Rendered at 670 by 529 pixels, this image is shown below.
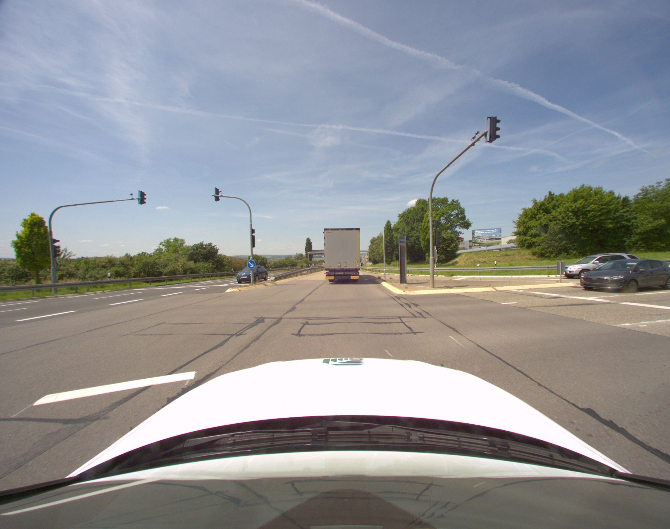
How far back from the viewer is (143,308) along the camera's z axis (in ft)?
30.6

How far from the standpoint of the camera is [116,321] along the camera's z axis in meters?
6.91

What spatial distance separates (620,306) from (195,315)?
13.5m

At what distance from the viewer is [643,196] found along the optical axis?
1236 inches

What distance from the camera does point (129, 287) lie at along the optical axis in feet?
69.6

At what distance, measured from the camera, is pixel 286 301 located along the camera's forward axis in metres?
10.0

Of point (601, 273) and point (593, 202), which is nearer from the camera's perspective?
point (601, 273)

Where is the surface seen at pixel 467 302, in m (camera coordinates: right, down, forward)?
(4.84, 1.47, 9.49)

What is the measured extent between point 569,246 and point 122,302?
1714 inches

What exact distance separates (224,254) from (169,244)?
16.4 meters

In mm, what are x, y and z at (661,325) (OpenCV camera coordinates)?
(7463, 1422, 5812)

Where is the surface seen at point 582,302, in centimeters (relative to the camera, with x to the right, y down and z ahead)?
(860, 139, 889)

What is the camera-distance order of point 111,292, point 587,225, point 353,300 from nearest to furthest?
point 353,300 < point 111,292 < point 587,225

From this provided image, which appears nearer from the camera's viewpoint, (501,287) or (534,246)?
(501,287)

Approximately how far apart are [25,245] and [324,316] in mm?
25126

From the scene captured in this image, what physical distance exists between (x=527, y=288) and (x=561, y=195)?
31323 millimetres

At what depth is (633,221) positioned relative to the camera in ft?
101

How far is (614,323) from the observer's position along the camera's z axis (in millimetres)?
6066

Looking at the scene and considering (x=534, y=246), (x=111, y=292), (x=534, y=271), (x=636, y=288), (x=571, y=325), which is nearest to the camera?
(x=571, y=325)

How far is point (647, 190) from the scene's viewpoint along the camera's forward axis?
3083cm

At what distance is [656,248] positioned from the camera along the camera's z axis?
30.6 meters

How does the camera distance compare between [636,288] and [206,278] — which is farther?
[206,278]

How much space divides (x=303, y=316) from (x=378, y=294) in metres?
5.50
